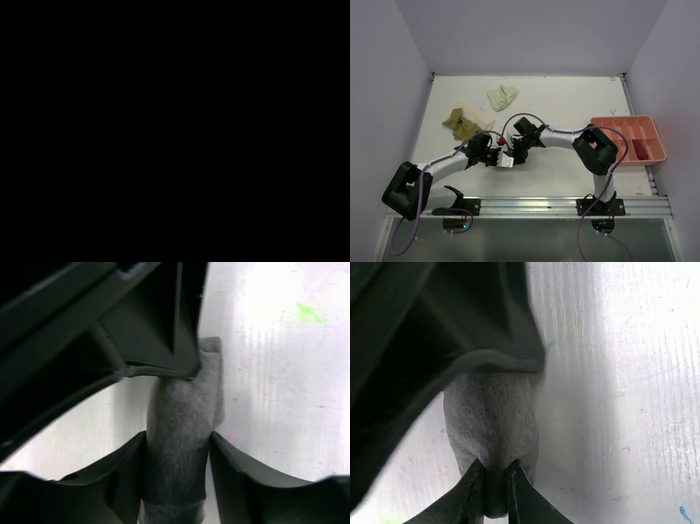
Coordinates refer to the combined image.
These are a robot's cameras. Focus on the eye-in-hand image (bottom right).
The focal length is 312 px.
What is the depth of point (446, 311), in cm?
7.1
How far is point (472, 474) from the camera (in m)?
0.118
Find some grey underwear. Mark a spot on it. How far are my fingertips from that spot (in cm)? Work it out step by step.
Where the fingertips would meet: pixel (499, 464), depth ≈ 14.8 cm
Grey underwear: pixel (492, 419), depth ≈ 12.3 cm
Ahead = object depth - fingertip depth = 12.3 - 14.8 = -2.5 cm
Right of the fingertips ≈ -0.2 cm
Down from the fingertips ≈ -2.2 cm
Straight-line distance = √(ahead² + right² + down²) = √((-2.5)² + (-0.2)² + (-2.2)²) = 3.3 cm
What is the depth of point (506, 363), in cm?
10.3
